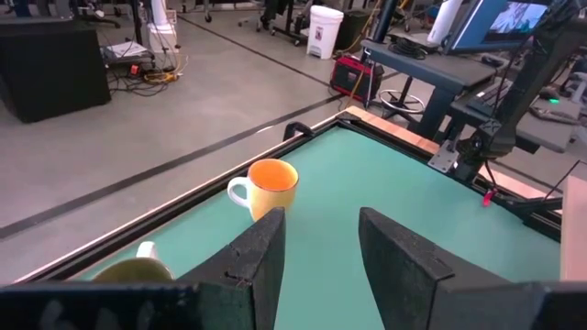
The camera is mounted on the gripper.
(1) Give me the range from the camera to the point at <404, 211>. Answer in a sentence.
Solution: The camera depth at the point at <404, 211> is 0.64 m.
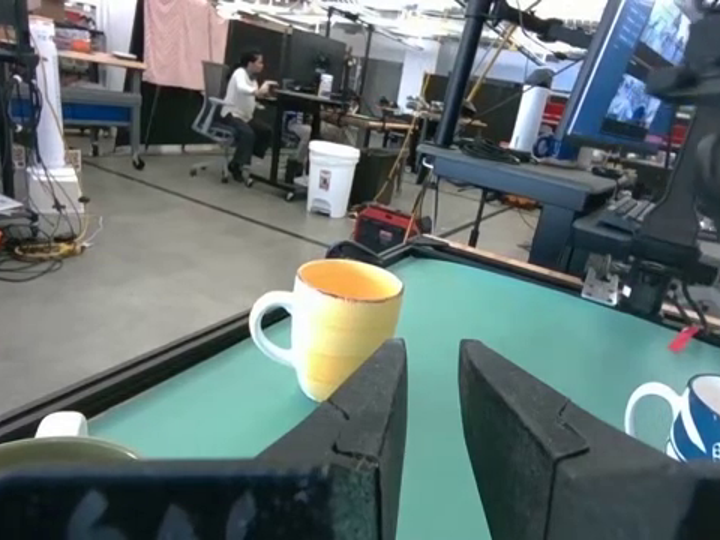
(2) Give me the range from the camera to the point at <162, 74>. Answer in a sentence.
Solution: The camera depth at the point at <162, 74> is 4.75 m.
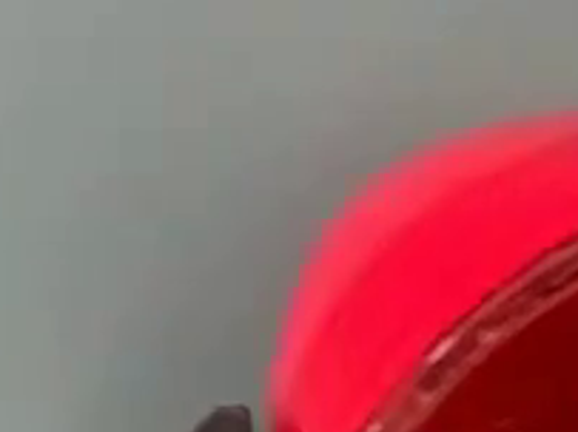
(3) Give me the range from the camera to the point at <291, 177>. Answer in a sentence.
Solution: The camera depth at the point at <291, 177> is 0.17 m.
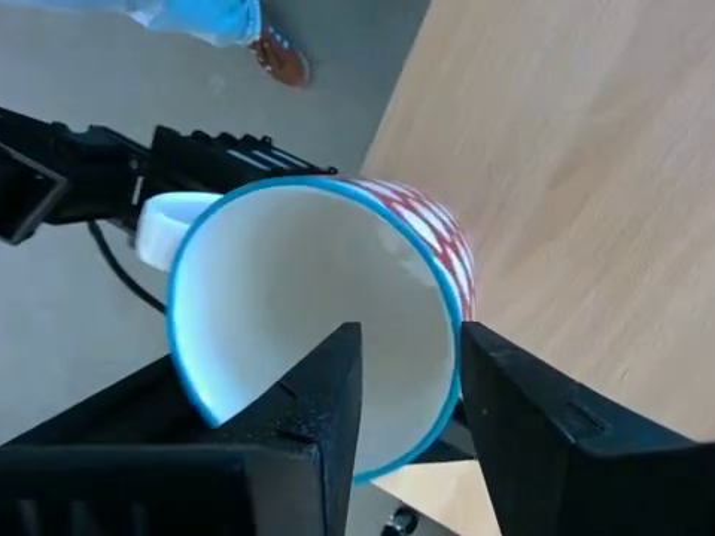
(4) Give me the range from the camera to the point at <423, 143>. Answer in a sentence.
Solution: The camera depth at the point at <423, 143> is 0.21 m.
